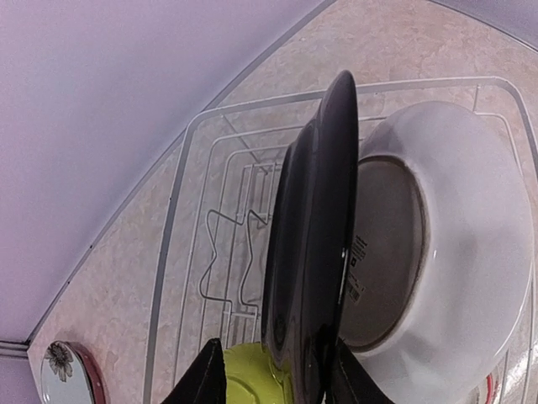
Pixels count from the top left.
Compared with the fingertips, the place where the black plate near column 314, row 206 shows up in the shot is higher.
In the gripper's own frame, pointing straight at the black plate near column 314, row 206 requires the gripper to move up.
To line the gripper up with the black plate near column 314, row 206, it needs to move 1.3 centimetres to the right.
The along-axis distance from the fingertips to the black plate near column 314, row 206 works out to 1.8 centimetres.
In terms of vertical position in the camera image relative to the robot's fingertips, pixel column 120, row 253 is further up.
